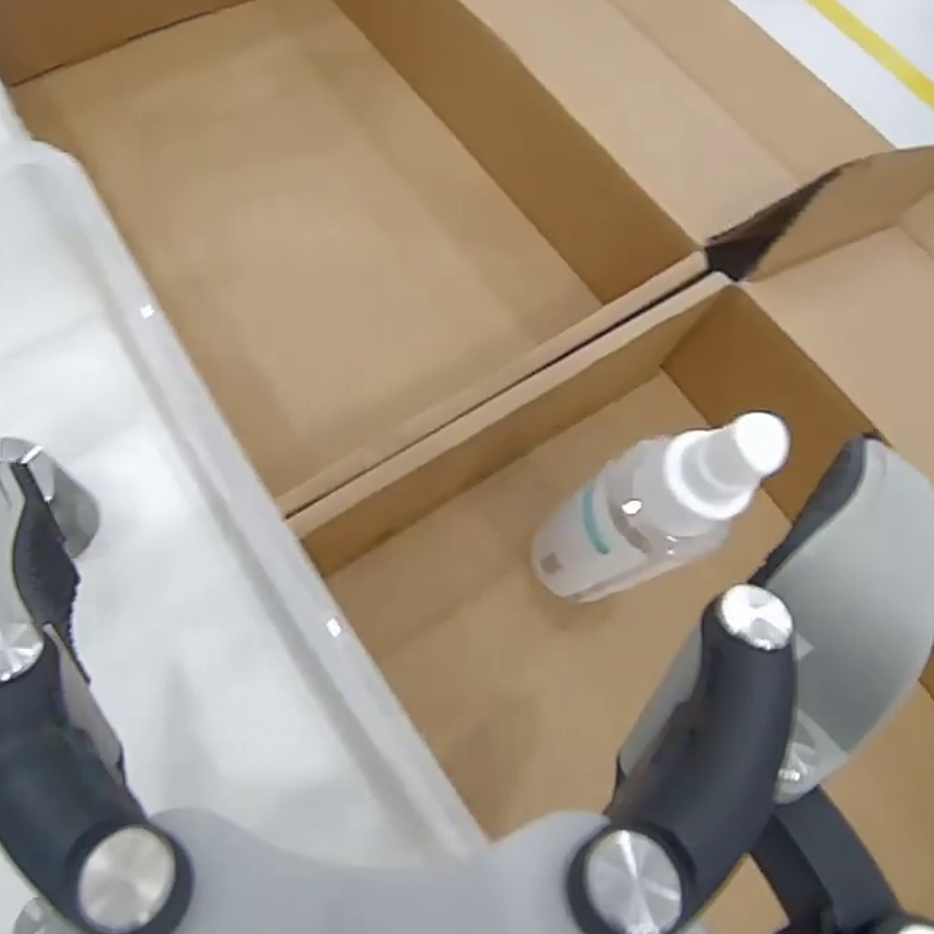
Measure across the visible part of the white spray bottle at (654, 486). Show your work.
Actual size ≈ 4.0 cm
Edges: (636, 443), (686, 563)
Size in pixels = sqrt((686 - 636)^2 + (563 - 443)^2) = 130 px
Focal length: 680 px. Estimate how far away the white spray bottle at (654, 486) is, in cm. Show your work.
Depth = focal length * actual size / size in pixels = 680 * 4.0 / 130 = 20.9 cm
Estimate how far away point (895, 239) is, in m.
0.368
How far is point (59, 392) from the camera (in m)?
0.301
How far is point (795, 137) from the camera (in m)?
0.420
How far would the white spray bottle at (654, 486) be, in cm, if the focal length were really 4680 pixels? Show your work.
Depth = focal length * actual size / size in pixels = 4680 * 4.0 / 130 = 144.0 cm
